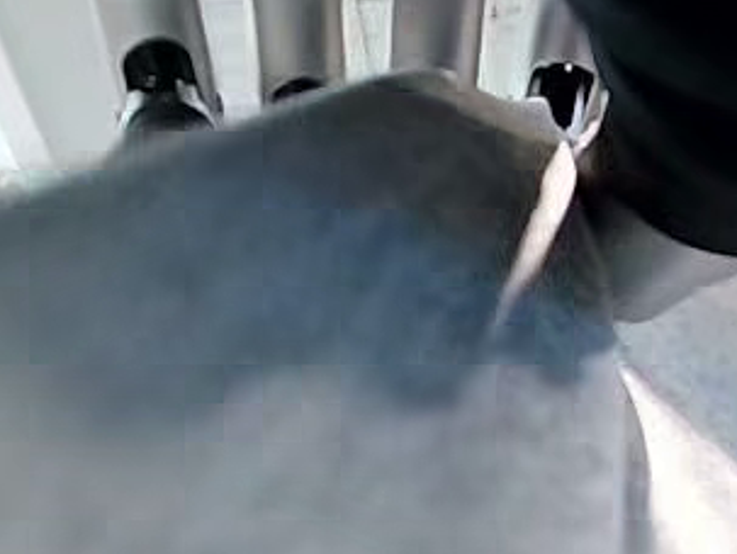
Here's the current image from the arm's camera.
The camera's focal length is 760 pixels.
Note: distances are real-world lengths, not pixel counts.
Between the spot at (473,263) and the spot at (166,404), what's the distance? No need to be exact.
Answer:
about 5 cm
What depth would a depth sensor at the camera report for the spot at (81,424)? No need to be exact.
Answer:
about 8 cm
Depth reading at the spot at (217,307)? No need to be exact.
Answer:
about 9 cm
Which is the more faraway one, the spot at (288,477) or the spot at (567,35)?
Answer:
the spot at (567,35)
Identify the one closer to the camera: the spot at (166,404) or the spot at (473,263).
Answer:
the spot at (166,404)
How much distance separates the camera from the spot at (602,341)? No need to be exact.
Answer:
about 11 cm
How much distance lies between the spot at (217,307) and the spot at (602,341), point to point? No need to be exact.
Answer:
about 6 cm
